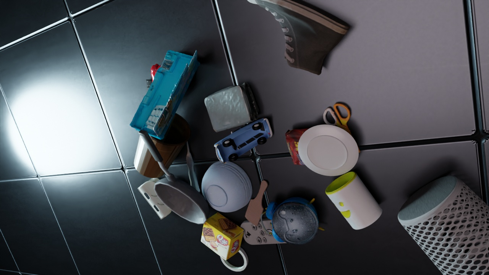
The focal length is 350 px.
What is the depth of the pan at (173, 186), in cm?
93.3
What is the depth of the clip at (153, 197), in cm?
108.8
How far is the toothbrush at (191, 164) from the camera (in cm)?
102.7
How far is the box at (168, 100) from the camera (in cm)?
86.3
